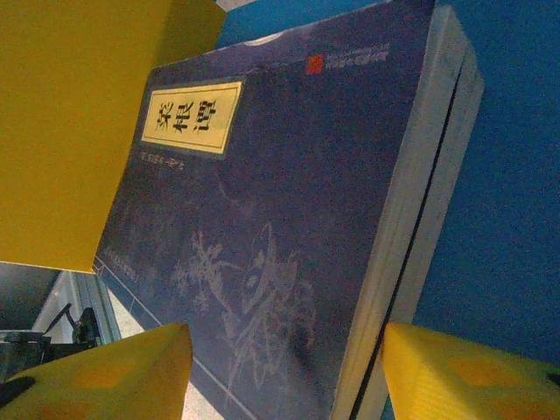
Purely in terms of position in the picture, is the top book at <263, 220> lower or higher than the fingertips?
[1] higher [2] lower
1
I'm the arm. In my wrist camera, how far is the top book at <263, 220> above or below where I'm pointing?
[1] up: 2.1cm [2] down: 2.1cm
1
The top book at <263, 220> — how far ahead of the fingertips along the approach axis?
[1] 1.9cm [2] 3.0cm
2
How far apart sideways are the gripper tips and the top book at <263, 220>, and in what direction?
Left: 0.7cm.
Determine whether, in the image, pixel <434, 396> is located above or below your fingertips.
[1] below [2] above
1
